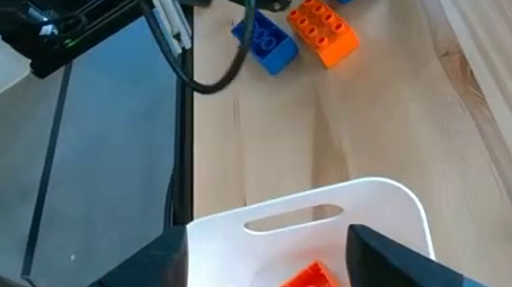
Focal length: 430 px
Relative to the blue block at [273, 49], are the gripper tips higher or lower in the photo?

The gripper tips are lower in the photo.

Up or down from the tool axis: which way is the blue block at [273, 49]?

Move the gripper up.

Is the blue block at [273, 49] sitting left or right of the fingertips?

I'd say right.

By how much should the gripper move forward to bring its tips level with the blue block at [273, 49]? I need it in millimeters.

About 276 millimeters along the axis.

